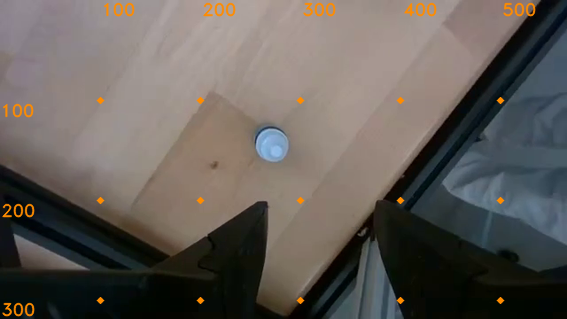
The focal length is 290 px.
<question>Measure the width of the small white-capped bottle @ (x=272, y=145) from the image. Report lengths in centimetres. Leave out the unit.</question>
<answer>1.9</answer>
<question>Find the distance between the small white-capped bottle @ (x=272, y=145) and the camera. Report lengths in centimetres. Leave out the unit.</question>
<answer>15.5</answer>
